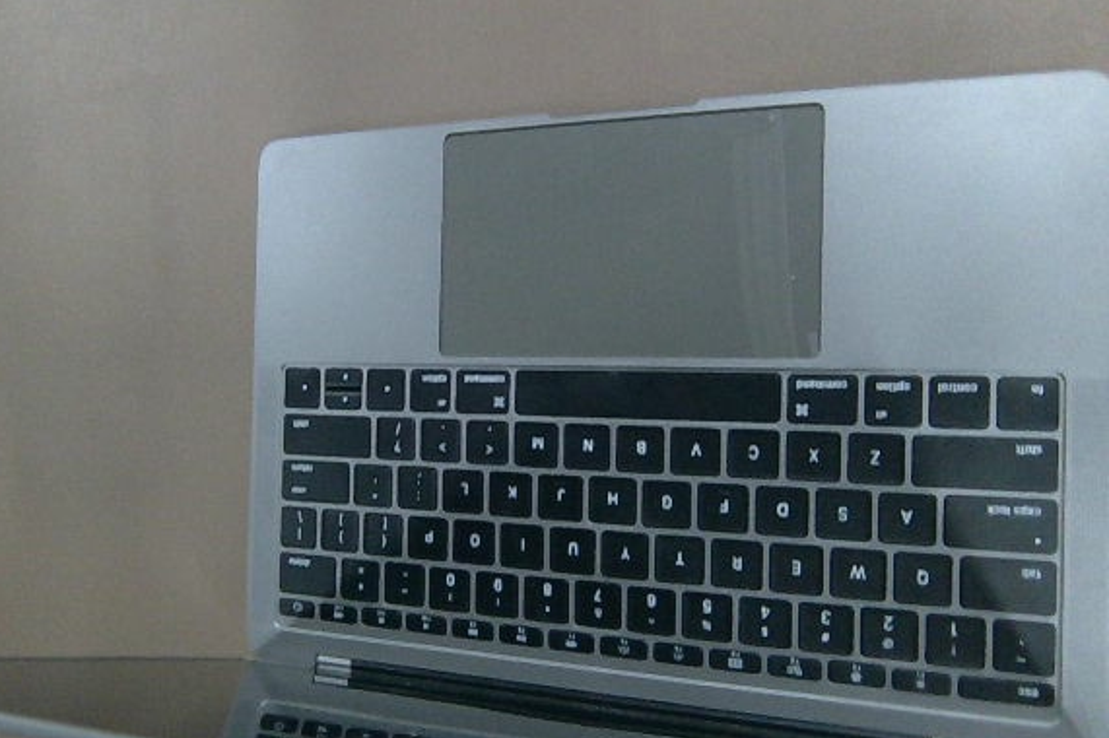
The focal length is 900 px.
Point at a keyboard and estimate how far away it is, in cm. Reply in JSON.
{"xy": [847, 533], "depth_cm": 29.6}
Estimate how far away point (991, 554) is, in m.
0.283
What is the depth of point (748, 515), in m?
0.306
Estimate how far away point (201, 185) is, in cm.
39.4
